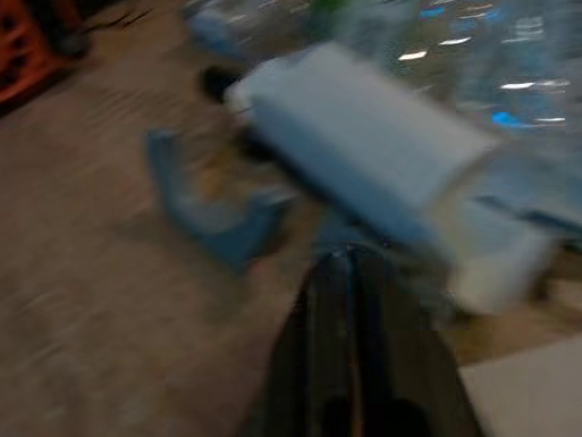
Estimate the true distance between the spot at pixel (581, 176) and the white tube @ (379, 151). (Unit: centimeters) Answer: 6.6 cm.
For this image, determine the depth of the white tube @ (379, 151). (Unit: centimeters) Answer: 14.2 cm.
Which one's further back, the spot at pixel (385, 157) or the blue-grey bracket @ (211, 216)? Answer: The blue-grey bracket @ (211, 216).
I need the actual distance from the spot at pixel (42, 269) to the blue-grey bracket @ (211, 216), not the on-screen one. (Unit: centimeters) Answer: 6.4 cm.
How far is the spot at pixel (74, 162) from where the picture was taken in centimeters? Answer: 21.3 cm.
